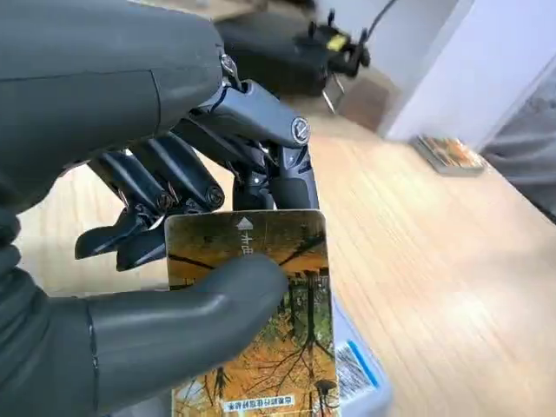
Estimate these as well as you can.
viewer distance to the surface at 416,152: 461 millimetres
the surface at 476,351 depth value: 259 millimetres
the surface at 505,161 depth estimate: 727 millimetres
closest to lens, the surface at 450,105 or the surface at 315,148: the surface at 315,148
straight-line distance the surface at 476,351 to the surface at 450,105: 300 millimetres
